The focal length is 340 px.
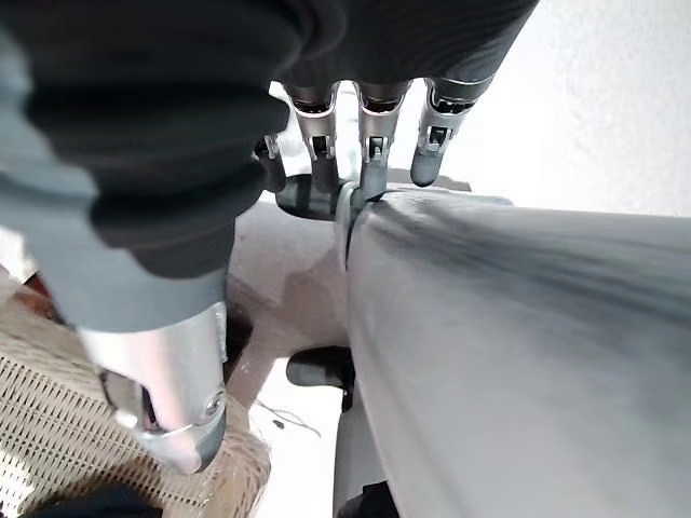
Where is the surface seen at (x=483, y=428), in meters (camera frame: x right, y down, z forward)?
(0.028, 0.027, 0.061)

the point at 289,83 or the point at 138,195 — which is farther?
the point at 289,83

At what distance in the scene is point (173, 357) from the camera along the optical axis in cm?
7.0

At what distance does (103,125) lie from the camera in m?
0.041

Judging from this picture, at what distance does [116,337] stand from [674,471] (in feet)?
0.279

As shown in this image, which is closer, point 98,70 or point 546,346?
point 98,70

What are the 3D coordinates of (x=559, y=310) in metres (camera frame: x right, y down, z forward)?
(0.043, 0.006, 0.063)

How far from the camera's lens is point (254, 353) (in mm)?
610

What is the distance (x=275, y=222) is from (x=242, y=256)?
7.8 centimetres

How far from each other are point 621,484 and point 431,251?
0.230 ft

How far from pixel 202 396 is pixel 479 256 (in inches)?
3.01

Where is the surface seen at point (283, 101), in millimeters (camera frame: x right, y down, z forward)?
(-8, -31, 61)

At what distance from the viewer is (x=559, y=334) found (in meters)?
0.060

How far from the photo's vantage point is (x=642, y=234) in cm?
7.1

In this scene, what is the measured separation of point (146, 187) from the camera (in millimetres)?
48

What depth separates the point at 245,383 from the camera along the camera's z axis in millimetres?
633

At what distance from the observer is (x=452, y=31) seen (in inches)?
2.79

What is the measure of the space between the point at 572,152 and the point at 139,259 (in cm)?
62.8

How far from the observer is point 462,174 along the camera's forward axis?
520 millimetres

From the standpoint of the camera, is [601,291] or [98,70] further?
[601,291]

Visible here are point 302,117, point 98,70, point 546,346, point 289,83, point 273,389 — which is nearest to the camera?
point 98,70

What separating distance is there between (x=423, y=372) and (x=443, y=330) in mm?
11

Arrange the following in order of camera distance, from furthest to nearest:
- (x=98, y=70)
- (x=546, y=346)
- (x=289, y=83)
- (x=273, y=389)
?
(x=273, y=389)
(x=289, y=83)
(x=546, y=346)
(x=98, y=70)
